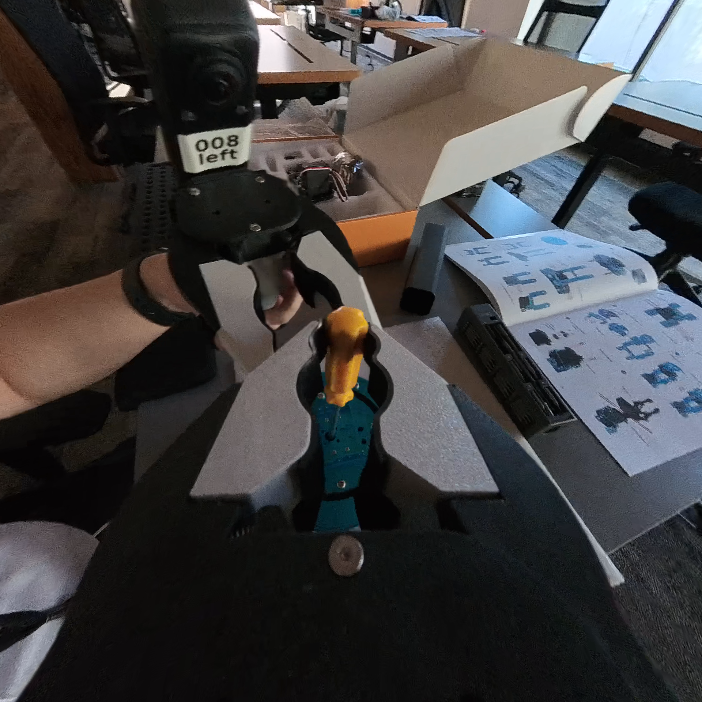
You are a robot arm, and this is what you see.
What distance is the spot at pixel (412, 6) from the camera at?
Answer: 3.84 m from the camera.
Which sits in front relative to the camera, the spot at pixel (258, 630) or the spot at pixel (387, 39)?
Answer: The nearer one is the spot at pixel (258, 630).
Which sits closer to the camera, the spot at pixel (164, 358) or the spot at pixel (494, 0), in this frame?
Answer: Pretty sure it's the spot at pixel (164, 358).
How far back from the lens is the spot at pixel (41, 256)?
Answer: Around 1.57 m.
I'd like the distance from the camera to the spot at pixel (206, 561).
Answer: 0.05 m.
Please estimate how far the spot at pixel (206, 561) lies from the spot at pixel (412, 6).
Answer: roughly 5.96 m
